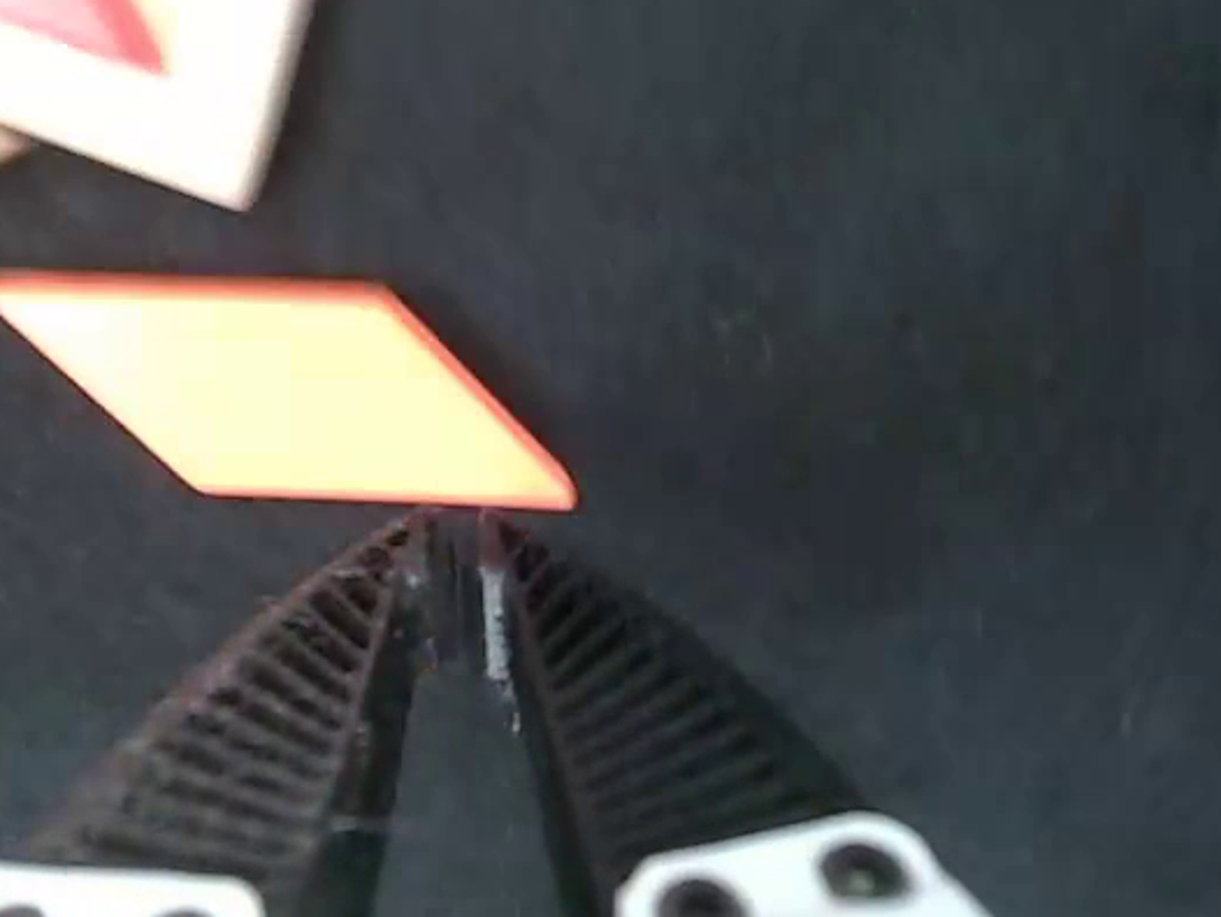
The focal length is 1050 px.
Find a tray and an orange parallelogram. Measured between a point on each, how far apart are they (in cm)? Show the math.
Tray: pixel (237, 80), depth ≈ 11.7 cm
Orange parallelogram: pixel (275, 388), depth ≈ 13.1 cm
Offset across the image ≈ 3.4 cm
Depth offset = 13.1 − 11.7 = 1.4 cm
Straight-line distance = √(offset across the image² + depth offset²) = √(3.4² + 1.4²) = 3.7 cm
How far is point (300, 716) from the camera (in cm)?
9.5
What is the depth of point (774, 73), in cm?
12.3
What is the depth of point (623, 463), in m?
0.141
